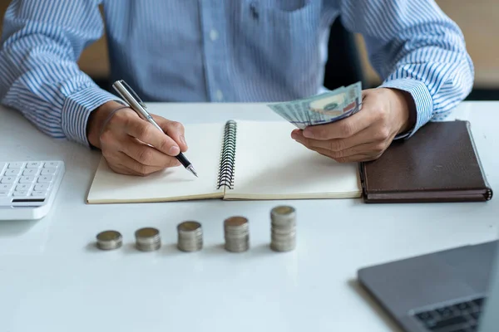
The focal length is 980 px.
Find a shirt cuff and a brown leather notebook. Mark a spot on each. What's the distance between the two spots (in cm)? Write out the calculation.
Shirt cuff: at (417, 99), depth ≈ 119.4 cm
Brown leather notebook: at (428, 168), depth ≈ 110.2 cm
Difference in the image plane ≈ 8.5 cm
Depth difference = 119.4 - 110.2 = 9.2 cm
Straight-line distance = sqrt(difference in the image plane^2 + depth difference^2) = sqrt(8.5^2 + 9.2^2) = 12.5 cm
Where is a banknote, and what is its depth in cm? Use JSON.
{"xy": [321, 106], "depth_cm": 103.8}
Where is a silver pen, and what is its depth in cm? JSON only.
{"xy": [145, 114], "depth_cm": 115.0}
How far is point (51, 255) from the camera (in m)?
1.01
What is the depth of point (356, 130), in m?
1.10
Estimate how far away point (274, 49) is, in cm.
146.4
